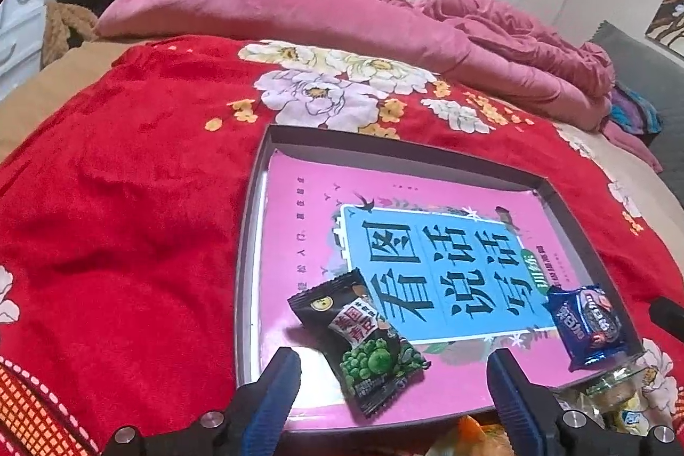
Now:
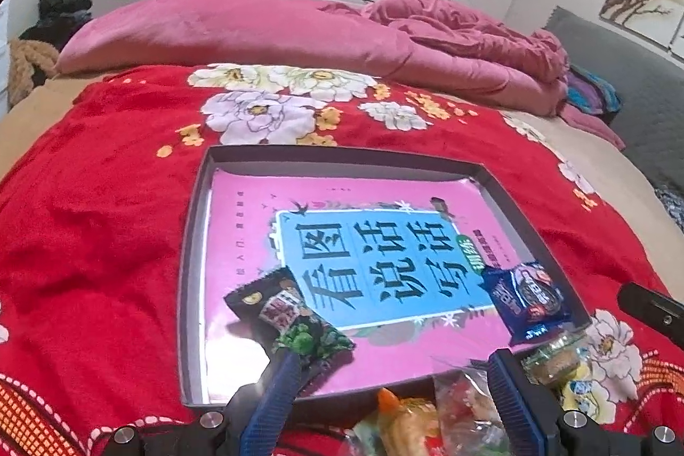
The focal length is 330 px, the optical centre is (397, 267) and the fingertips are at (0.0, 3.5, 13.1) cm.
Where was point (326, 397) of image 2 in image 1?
[407, 424]
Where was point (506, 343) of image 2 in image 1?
[566, 367]
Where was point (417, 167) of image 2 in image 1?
[483, 173]
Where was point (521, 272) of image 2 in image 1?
[585, 296]
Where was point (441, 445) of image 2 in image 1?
out of view
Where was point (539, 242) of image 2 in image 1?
[600, 265]
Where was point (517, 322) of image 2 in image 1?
[579, 348]
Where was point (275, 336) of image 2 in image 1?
[346, 349]
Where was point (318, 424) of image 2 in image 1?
[388, 450]
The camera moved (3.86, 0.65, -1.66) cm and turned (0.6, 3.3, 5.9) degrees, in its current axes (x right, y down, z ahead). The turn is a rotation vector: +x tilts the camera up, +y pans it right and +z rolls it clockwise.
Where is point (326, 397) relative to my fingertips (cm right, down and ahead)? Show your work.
Same point in image 1: (407, 424)
Lens distortion: too large to triangulate
Estimated depth ≈ 14.8 cm
Right of the camera ≈ -3.5 cm
Down from the camera ≈ 6.3 cm
Offset = (right, down, depth) - fingertips = (-3.5, 6.3, 14.8) - (0.0, 3.5, 13.1) = (-3.5, 2.8, 1.7) cm
Between the fingers? no
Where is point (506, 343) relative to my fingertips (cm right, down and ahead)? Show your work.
Same point in image 1: (566, 367)
Lens distortion: too large to triangulate
Estimated depth ≈ 24.3 cm
Right of the camera ≈ 8.5 cm
Down from the camera ≈ 6.0 cm
Offset = (right, down, depth) - fingertips = (8.5, 6.0, 24.3) - (0.0, 3.5, 13.1) = (8.5, 2.5, 11.2) cm
Between the fingers? no
